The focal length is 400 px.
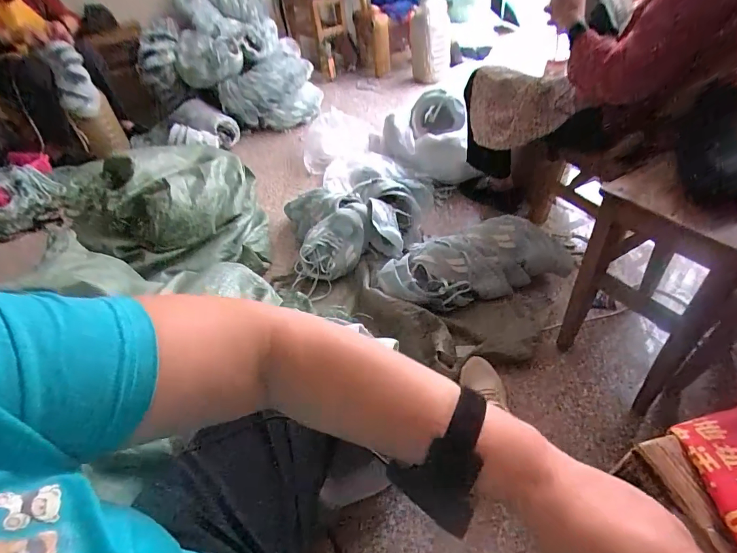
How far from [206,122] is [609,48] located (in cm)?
183.7

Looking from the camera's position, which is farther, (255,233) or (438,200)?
(438,200)

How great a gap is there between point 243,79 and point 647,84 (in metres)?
1.854

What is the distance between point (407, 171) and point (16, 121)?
6.064 feet

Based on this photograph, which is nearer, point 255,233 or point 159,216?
point 159,216

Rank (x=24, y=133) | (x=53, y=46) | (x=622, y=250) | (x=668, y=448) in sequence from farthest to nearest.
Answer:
(x=24, y=133), (x=53, y=46), (x=622, y=250), (x=668, y=448)

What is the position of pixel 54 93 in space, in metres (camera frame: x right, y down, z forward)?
(-1.334, -0.775, 1.795)

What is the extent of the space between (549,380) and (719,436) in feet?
1.918

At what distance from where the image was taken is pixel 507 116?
1030 millimetres

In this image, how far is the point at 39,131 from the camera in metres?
1.939

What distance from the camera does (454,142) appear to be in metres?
1.382

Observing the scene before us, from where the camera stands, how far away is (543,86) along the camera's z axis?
95.1 centimetres

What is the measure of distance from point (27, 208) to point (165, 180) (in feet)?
3.325

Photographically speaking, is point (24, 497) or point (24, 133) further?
point (24, 133)

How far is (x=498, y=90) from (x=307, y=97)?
1590 mm

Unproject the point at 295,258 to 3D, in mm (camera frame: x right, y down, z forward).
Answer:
(-239, -57, 1341)

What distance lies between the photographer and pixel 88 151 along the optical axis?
76.78 inches

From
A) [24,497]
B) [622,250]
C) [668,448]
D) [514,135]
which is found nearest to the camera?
[24,497]

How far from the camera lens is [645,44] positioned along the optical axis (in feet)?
2.357

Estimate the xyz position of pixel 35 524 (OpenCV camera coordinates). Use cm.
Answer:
(-14.6, 10.9, 17.8)

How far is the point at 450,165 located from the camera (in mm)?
1412

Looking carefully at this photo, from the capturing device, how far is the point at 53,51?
1.663 meters

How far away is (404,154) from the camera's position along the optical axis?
1623 mm
